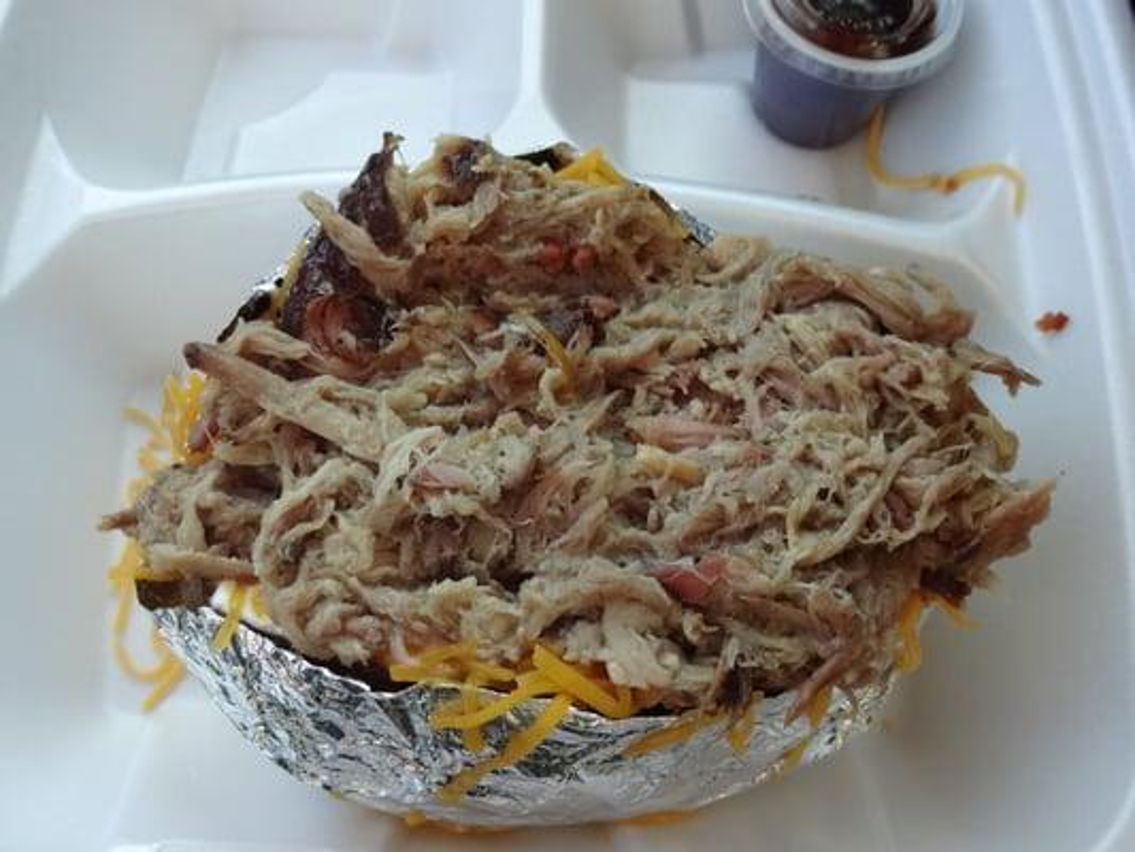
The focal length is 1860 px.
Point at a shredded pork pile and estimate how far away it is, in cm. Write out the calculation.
Position in the image: (584, 444)
Endpoints: (207, 412), (1050, 488)
Size in pixels = sqrt((1050 - 207)^2 + (488 - 412)^2) = 846 px
Real size ≈ 15.3 cm
Distance = focal length * real size / size in pixels = 1860 * 15.3 / 846 = 33.6 cm
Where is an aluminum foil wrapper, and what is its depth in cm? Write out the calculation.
Position in the image: (422, 755)
Endpoints: (167, 640), (869, 723)
Size in pixels = sqrt((869 - 167)^2 + (723 - 640)^2) = 707 px
Real size ≈ 12.9 cm
Distance = focal length * real size / size in pixels = 1860 * 12.9 / 707 = 33.9 cm
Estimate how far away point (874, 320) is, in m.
0.357
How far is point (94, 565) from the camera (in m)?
0.424
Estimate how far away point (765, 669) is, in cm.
32.0
